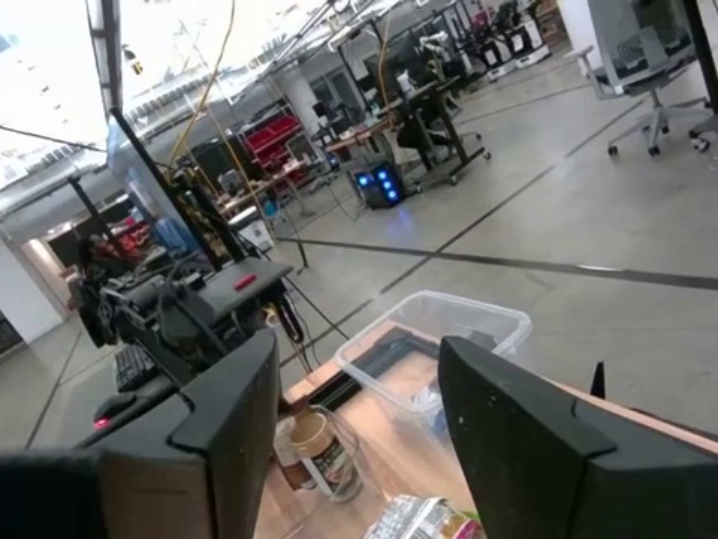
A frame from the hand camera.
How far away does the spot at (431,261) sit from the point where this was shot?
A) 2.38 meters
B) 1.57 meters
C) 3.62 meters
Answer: C
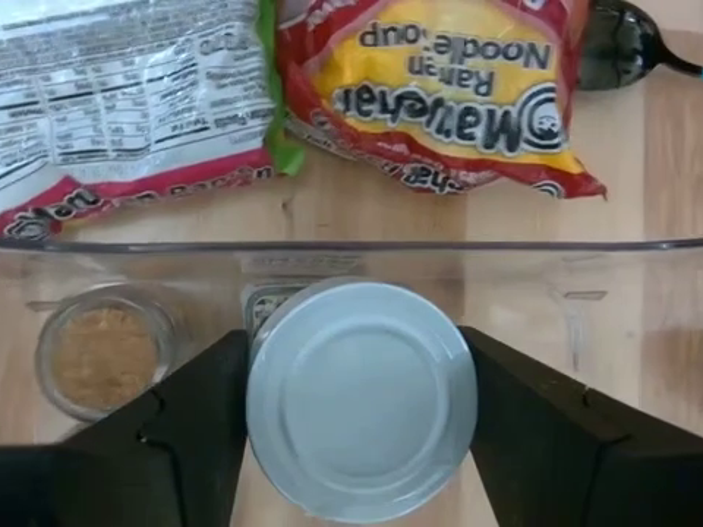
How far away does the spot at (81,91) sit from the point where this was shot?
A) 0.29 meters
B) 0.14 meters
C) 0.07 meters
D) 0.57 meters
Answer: B
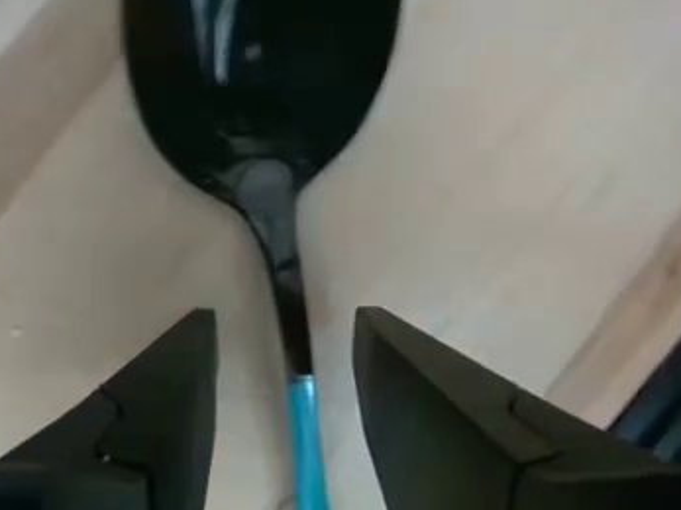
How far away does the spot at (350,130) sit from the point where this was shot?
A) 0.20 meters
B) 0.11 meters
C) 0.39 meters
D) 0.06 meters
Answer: B
